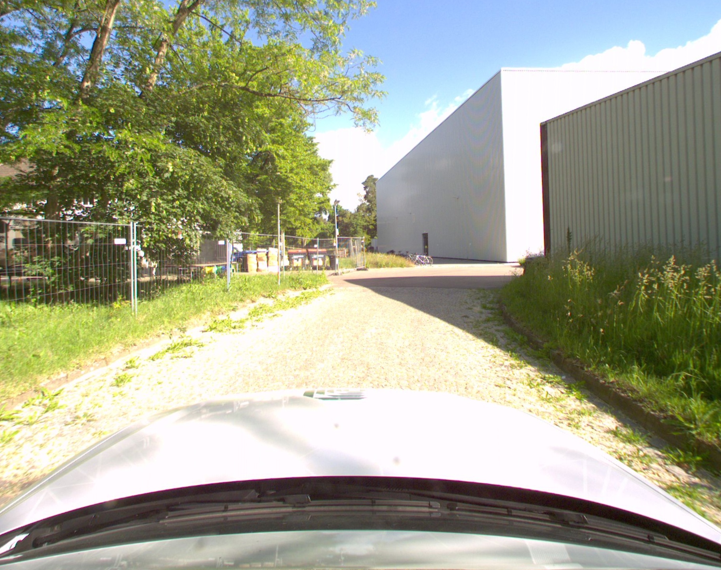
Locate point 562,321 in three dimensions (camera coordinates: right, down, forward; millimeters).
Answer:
(3087, 534, 6317)

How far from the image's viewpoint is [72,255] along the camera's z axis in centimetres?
858

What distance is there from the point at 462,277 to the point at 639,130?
9290 millimetres

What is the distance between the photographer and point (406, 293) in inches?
487

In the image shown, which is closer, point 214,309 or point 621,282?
point 621,282

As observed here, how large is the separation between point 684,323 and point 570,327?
57.8 inches

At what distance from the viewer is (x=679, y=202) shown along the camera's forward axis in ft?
30.5

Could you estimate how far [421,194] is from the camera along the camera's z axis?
48.2 m

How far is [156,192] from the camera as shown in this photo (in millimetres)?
7200

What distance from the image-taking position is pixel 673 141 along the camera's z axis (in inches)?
364

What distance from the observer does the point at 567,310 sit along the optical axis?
17.9ft

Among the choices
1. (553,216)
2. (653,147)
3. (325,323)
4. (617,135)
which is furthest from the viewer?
(553,216)

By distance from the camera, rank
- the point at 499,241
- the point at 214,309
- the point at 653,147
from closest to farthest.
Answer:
the point at 214,309
the point at 653,147
the point at 499,241

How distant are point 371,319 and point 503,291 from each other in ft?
14.7

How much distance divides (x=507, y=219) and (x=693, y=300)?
84.8 feet

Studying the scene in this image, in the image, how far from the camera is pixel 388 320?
785 cm

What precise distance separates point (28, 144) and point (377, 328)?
296 inches

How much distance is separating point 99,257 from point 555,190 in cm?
1390

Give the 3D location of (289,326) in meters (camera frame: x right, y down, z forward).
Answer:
(-1.40, 0.78, 7.38)

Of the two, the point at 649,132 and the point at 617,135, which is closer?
the point at 649,132

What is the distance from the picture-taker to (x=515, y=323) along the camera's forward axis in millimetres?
7323

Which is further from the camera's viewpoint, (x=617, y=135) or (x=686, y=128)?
(x=617, y=135)

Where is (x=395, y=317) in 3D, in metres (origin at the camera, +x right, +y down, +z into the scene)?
(0.68, 0.64, 8.12)
